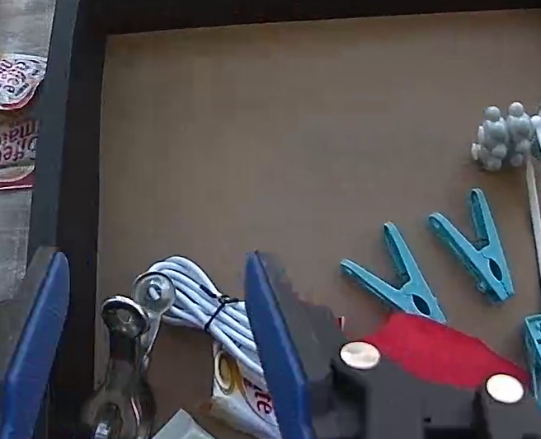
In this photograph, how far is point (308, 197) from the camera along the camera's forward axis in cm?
23.9

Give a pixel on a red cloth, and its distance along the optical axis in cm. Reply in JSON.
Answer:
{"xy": [425, 350], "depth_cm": 18.6}

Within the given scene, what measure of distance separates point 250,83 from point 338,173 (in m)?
0.066

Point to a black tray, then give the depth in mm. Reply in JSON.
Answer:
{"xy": [70, 107], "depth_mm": 207}

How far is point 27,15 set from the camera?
0.889 ft

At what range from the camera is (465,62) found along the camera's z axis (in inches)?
10.29

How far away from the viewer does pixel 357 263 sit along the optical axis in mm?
231

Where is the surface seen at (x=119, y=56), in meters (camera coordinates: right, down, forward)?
(-0.082, -0.089, 0.259)

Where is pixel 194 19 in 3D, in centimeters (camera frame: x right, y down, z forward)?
(-3.9, -10.8, 25.9)

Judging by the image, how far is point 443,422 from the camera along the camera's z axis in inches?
3.02

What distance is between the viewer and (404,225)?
236 mm

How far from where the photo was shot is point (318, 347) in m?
0.088

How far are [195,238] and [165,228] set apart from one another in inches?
0.60

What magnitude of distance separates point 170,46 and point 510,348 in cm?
23.7

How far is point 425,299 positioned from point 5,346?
0.177 meters

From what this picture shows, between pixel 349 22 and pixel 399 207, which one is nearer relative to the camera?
pixel 399 207

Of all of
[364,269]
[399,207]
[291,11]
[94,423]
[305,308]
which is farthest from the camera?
[291,11]

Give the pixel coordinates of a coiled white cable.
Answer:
(202, 301)

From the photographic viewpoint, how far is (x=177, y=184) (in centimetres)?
24.0

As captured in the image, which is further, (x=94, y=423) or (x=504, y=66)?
(x=504, y=66)
